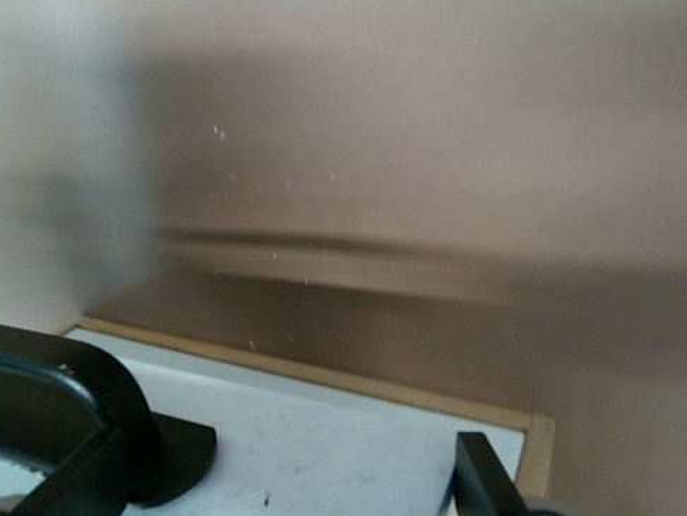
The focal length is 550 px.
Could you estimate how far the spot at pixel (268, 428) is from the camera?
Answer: about 178 mm
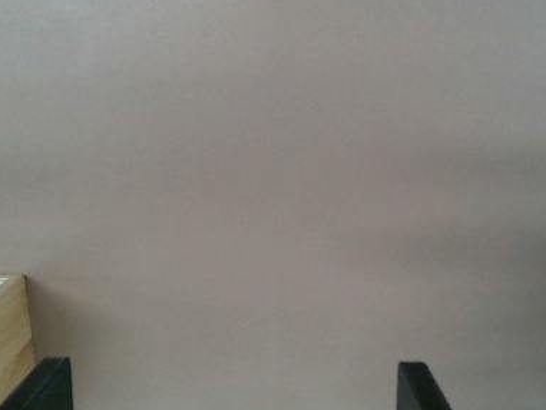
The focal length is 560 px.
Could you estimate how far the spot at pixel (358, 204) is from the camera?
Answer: about 559 mm
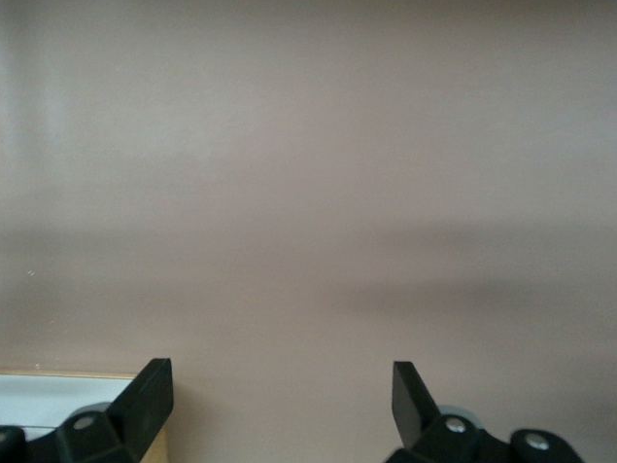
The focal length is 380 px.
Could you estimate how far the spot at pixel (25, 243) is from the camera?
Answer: about 499 mm
